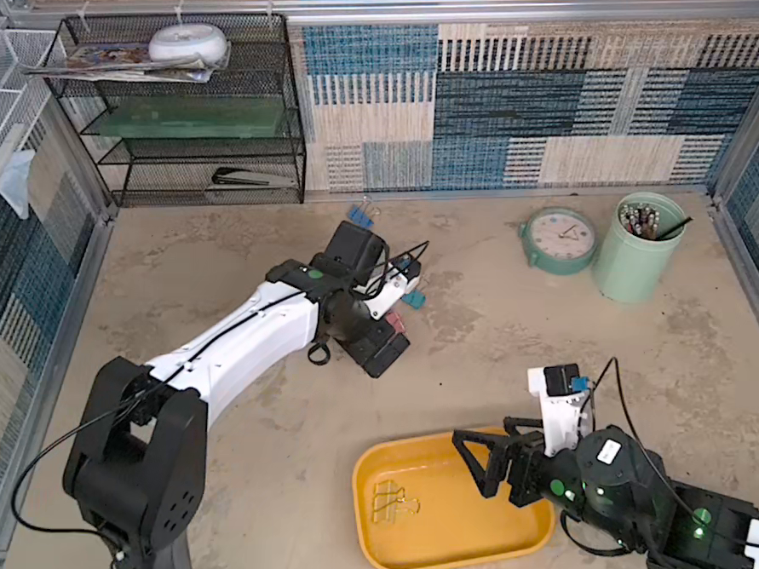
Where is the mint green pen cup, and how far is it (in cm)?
(633, 261), 99.0 cm
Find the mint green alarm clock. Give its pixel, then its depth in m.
(554, 241), 1.125 m
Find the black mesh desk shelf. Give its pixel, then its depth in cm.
(174, 110), 104.8 cm
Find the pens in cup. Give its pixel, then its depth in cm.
(645, 222), 95.1 cm
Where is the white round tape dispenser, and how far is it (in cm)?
(180, 45), 90.8 cm
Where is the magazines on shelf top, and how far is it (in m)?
(123, 60), 0.933 m
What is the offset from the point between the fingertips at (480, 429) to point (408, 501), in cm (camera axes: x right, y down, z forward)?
-8.0, 12.4, 10.8
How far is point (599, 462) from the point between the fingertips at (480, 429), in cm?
20.1
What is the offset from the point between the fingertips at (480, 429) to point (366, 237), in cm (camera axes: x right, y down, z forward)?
-13.2, -22.5, -1.9
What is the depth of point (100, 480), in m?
0.496
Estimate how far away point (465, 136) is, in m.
1.172
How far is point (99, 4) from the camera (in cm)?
94.6
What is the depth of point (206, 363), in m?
0.530
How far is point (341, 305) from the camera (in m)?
0.680
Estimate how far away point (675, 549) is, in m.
0.569
